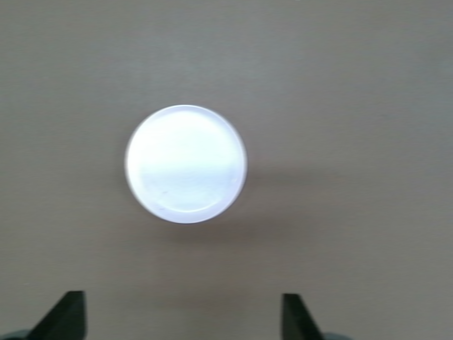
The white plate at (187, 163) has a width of 183 millimeters.
